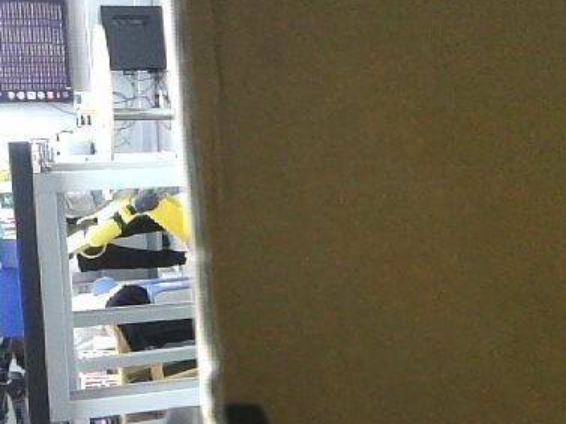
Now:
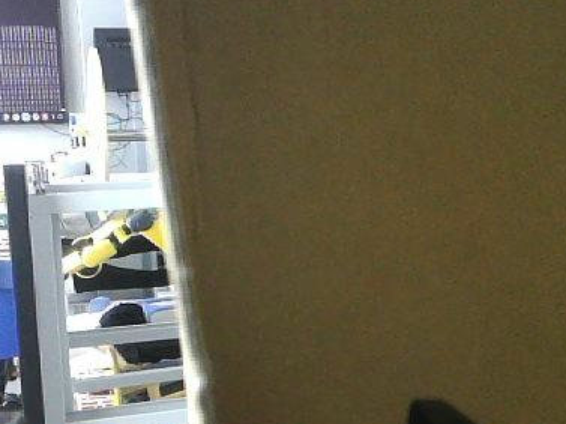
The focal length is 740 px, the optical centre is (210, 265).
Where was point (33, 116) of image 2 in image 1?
[38, 94]
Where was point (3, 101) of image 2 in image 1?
[8, 79]
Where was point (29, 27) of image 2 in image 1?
[34, 4]
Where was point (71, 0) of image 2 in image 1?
out of view
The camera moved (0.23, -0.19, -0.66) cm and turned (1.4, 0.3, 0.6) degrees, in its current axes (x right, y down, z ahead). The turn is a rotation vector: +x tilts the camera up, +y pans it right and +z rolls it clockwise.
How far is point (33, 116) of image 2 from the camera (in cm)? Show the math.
In image 1: (38, 94)
Lens distortion: small
Without the rotation = (38, 94) rotated by (-1.4, -0.3, -0.6) degrees = (33, 115)
Parallax in y = 115 - 116 = -1 px, too small to triangulate
Depth by eye ≈ 443.8 cm
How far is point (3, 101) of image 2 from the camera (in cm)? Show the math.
In image 1: (8, 79)
Lens distortion: small
Without the rotation = (8, 79) rotated by (-1.4, -0.3, -0.6) degrees = (3, 100)
Parallax in y = 100 - 101 = -1 px, too small to triangulate
Depth by eye ≈ 438.2 cm
